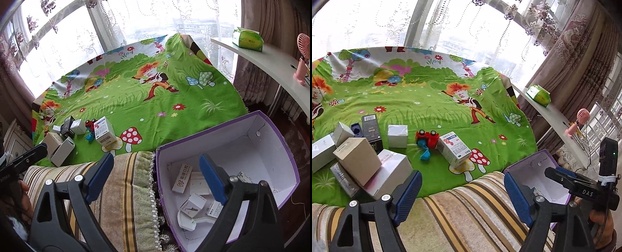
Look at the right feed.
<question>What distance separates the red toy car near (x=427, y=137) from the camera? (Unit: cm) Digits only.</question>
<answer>27.0</answer>
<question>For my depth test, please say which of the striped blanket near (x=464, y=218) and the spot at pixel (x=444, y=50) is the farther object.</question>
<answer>spot at pixel (x=444, y=50)</answer>
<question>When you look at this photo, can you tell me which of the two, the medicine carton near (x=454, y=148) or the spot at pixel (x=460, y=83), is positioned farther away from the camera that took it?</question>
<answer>spot at pixel (x=460, y=83)</answer>
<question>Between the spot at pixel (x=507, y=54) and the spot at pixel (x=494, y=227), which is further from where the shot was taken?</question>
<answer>spot at pixel (x=507, y=54)</answer>
